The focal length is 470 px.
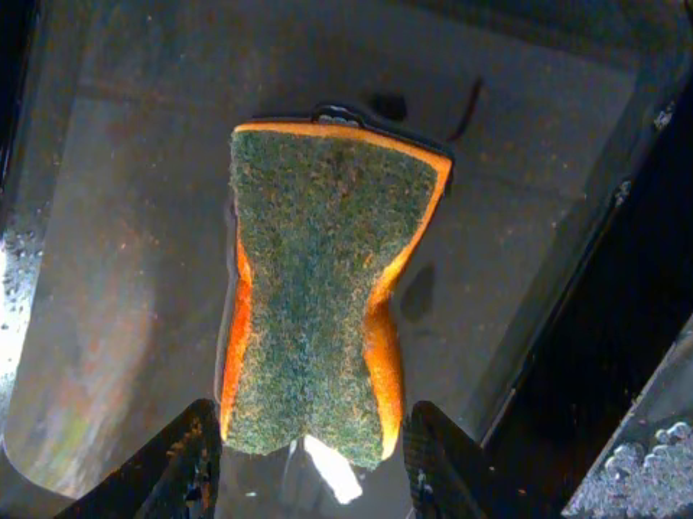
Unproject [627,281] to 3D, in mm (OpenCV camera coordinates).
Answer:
(73, 6, 127)

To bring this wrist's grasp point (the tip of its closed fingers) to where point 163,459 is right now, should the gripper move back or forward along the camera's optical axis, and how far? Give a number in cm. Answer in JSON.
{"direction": "back", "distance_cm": 2.9}

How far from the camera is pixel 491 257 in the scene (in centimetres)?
14.4

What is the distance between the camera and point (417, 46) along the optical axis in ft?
0.422

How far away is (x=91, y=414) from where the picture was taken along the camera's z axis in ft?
0.531

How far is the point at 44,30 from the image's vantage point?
12.8cm

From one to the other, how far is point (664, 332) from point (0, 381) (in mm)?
204

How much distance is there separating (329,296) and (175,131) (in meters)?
0.068

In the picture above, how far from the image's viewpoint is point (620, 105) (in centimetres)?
13.1

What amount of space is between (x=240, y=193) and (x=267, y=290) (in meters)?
0.025

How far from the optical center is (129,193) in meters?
0.140

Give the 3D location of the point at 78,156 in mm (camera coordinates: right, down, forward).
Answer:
(-82, -32, 137)

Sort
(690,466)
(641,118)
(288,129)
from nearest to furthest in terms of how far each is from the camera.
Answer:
(288,129) < (641,118) < (690,466)

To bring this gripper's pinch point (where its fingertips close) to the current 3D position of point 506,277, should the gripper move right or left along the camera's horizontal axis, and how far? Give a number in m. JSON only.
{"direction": "right", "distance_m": 0.056}

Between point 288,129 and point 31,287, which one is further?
point 31,287

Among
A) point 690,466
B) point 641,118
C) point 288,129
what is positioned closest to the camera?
point 288,129

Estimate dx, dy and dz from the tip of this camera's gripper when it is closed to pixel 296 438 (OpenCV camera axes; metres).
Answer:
(-0.006, 0.016, 0.035)

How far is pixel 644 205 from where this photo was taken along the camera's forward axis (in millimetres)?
129

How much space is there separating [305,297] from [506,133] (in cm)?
7.3

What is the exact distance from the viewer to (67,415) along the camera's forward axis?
162 mm

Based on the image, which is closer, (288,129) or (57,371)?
(288,129)

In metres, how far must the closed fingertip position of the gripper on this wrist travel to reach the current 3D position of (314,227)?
0.046

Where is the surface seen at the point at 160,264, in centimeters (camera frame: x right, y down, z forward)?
(-6.0, 0.2, 14.6)

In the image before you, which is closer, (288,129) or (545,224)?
(288,129)

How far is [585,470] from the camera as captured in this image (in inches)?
4.63

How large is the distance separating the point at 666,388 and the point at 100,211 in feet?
0.617

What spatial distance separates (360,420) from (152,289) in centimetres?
7.8
